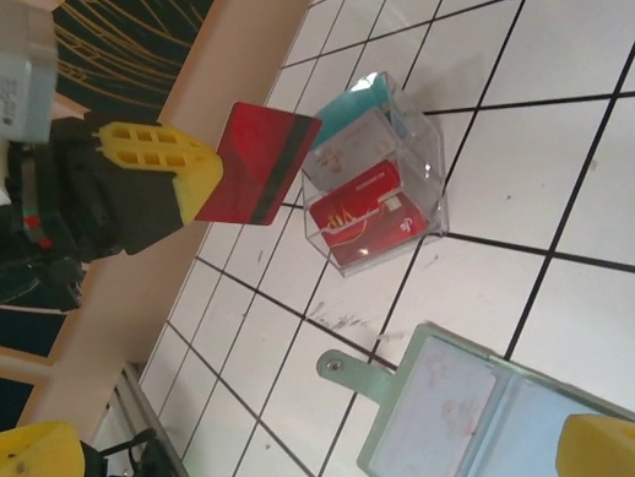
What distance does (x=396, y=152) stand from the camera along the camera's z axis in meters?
0.344

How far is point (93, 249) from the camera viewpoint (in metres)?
0.250

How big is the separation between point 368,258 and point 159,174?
0.636 feet

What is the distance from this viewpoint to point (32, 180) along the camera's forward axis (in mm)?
211

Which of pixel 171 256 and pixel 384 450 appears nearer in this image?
pixel 384 450

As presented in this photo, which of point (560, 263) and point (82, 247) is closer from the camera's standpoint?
point (82, 247)

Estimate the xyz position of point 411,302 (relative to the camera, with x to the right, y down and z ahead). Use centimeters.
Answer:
(6.6, 4.5, 34.1)

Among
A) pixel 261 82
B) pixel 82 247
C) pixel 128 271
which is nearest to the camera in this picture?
pixel 82 247

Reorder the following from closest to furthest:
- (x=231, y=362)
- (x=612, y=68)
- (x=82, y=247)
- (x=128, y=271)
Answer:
(x=82, y=247) < (x=612, y=68) < (x=231, y=362) < (x=128, y=271)

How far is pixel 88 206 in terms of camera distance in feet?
0.755

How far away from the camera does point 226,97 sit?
2.472ft

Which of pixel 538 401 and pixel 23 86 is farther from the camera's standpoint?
pixel 538 401

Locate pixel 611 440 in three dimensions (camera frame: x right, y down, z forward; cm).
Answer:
(4.7, 3.3, 7.7)

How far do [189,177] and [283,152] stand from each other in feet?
0.196

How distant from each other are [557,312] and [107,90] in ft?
2.091

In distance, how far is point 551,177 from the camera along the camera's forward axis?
0.970ft

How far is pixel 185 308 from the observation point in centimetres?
64.2

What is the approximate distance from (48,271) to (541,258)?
25.8cm

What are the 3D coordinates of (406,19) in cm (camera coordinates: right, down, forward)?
(8.9, -22.0, 49.9)

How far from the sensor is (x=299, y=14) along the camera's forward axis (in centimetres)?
74.9

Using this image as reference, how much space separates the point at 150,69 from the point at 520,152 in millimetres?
560

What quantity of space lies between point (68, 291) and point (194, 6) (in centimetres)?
61.3

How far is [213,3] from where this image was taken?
731 mm
